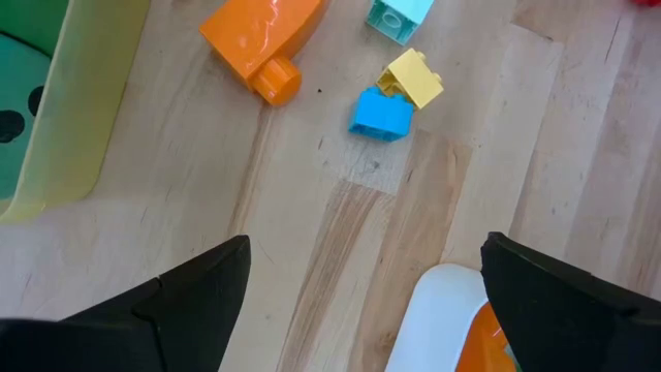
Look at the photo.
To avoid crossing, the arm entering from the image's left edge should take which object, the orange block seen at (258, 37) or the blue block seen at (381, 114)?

the orange block

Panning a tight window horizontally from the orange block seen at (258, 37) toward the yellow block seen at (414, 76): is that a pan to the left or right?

right

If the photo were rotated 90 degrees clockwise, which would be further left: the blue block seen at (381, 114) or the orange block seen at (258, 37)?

the blue block

